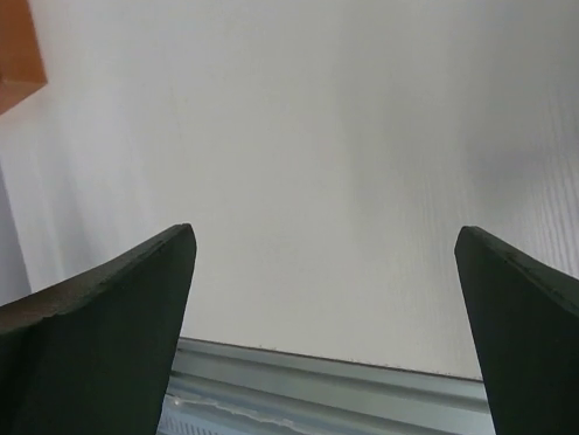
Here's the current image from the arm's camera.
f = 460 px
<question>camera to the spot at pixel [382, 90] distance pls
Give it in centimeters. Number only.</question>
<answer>29.8</answer>
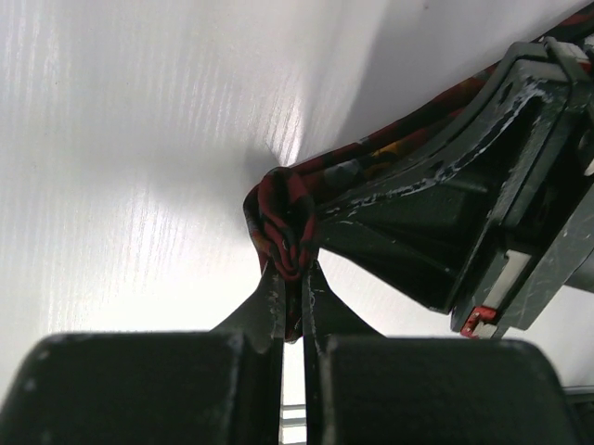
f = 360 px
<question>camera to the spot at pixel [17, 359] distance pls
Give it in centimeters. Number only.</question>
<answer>18.1</answer>
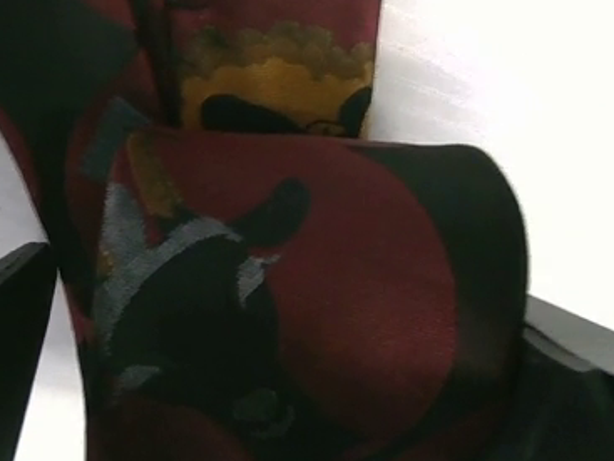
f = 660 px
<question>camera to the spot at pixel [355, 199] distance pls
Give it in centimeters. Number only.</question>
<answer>9.2</answer>
